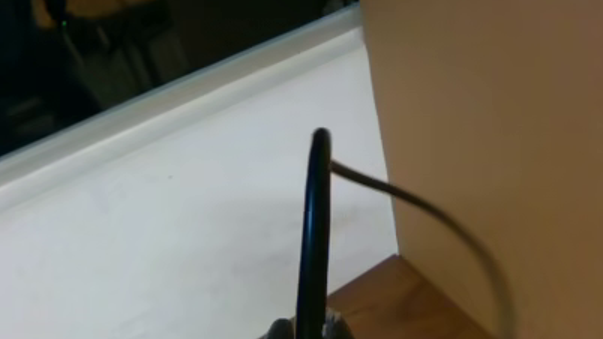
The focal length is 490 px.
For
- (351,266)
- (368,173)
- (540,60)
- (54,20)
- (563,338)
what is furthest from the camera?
(54,20)

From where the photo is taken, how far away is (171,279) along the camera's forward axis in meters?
0.57

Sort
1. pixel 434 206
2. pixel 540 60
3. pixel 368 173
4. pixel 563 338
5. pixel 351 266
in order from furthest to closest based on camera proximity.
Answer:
pixel 351 266 → pixel 368 173 → pixel 434 206 → pixel 563 338 → pixel 540 60

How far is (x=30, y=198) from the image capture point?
454 mm

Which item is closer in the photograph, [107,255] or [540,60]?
[540,60]

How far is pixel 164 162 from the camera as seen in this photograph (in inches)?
19.95

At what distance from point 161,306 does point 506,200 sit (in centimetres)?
40.9

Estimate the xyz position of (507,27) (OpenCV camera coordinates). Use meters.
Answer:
(0.160, -0.110, 0.383)

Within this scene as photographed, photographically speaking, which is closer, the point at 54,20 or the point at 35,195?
the point at 35,195

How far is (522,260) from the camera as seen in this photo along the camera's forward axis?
1.654 ft

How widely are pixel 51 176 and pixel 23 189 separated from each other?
2.7 cm

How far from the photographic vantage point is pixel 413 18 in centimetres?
47.5

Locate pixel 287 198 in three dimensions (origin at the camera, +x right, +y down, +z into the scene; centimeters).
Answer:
(-1.8, 3.7, 61.3)

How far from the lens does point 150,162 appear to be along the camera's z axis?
499 mm

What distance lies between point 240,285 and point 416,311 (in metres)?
0.25

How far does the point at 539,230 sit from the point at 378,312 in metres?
0.30

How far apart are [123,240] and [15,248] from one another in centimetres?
10.2

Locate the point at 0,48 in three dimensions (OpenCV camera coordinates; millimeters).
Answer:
(-602, -241, 971)

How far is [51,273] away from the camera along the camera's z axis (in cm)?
49.2

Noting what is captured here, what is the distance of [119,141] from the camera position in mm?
477

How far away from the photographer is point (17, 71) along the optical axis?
39.38 inches

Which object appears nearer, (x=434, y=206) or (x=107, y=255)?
(x=107, y=255)

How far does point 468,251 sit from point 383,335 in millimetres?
175
